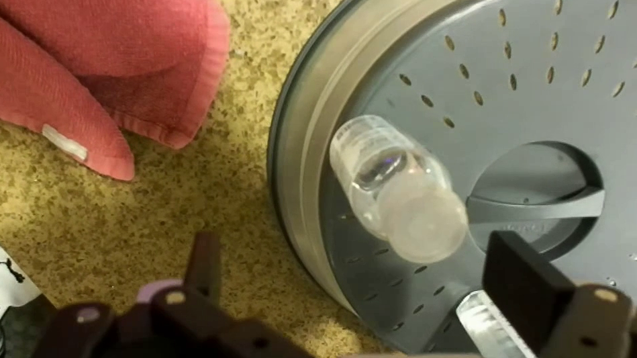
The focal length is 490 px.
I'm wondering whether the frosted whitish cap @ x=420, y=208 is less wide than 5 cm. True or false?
true

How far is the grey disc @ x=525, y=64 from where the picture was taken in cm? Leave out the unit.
22.2

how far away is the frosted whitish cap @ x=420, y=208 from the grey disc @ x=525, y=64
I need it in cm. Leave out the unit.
12.3

